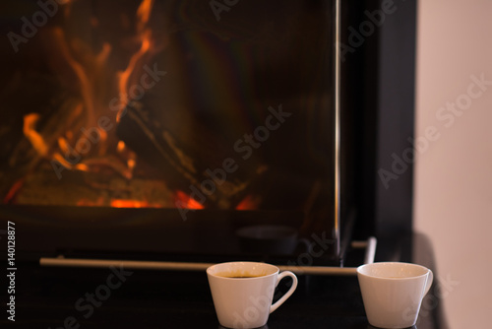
* **depth of the cup rim at (243, 262):** 108 centimeters
* **depth of point (399, 230):** 159 centimeters
* **depth of the metal trim at (199, 266):** 119 centimeters
* **depth of point (78, 109):** 121 centimeters
* **depth of the mug handle at (288, 292):** 107 centimeters
* **depth of point (6, 166):** 124 centimeters
* **depth of point (212, 232):** 119 centimeters
* **the metal trim at (199, 266)–the mug handle at (288, 292) distance:** 17 centimeters
